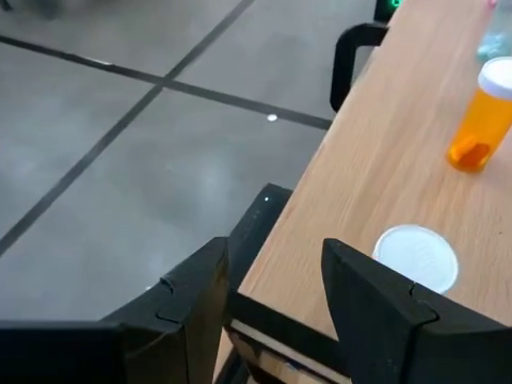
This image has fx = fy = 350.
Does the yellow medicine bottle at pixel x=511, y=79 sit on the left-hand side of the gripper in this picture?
nope
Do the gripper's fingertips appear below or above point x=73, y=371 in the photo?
above
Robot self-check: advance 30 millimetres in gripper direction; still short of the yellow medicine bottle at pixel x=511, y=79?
yep
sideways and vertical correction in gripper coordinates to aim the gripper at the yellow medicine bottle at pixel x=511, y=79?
112 millimetres to the right; 51 millimetres up
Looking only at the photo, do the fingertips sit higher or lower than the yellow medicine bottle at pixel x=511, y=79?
lower
